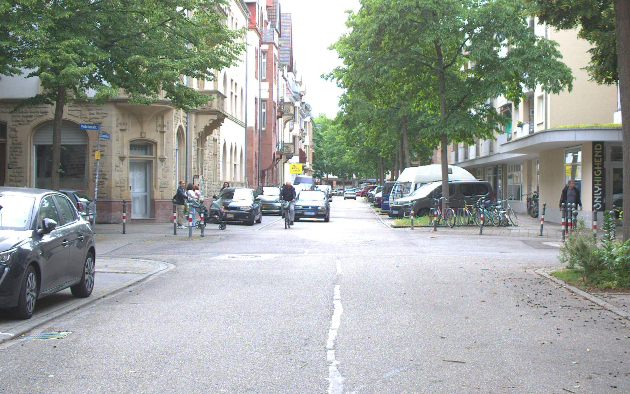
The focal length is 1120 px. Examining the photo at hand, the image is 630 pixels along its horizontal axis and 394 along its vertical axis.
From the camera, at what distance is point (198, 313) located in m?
13.3

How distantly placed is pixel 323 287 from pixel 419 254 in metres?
6.89

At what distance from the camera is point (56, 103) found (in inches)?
1333

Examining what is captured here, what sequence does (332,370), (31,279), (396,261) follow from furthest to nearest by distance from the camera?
1. (396,261)
2. (31,279)
3. (332,370)

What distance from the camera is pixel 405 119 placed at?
227 ft

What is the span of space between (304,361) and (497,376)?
5.65 ft

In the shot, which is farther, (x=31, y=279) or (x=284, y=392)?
(x=31, y=279)

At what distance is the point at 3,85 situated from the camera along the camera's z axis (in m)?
42.0

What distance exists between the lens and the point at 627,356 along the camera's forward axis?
999 centimetres

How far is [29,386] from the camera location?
862 centimetres

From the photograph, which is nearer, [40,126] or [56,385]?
[56,385]

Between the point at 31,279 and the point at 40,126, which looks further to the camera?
the point at 40,126

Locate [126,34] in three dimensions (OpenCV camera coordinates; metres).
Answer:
(-5.64, -4.75, 34.04)

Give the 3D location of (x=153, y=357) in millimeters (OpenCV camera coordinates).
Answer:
(-1414, 1450, 9976)

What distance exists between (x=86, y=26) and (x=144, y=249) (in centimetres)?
790

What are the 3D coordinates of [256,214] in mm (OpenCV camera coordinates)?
(-2156, 810, 43287)

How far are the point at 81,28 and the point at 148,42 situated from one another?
8.09 ft

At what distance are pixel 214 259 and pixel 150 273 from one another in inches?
142

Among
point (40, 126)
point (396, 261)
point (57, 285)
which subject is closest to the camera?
point (57, 285)

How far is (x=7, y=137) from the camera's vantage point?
42332 mm

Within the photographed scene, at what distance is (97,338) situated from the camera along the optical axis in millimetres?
11294

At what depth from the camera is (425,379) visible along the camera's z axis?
8.72 metres

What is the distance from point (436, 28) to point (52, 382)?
3390 cm
